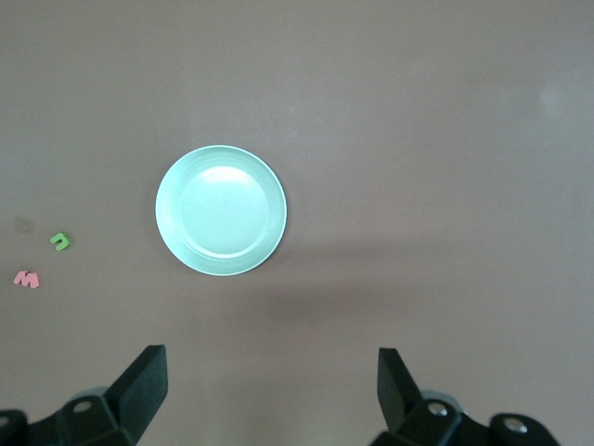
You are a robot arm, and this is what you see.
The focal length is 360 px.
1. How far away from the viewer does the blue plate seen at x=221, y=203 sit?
~56 centimeters
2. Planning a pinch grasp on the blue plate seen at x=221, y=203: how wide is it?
~20 centimeters
